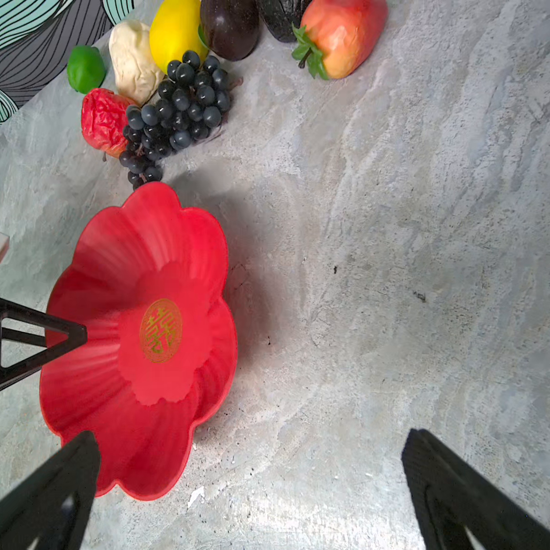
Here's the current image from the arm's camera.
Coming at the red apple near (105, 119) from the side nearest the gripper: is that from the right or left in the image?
right
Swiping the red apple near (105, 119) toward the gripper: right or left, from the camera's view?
right
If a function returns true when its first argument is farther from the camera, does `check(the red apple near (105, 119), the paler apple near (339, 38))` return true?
yes
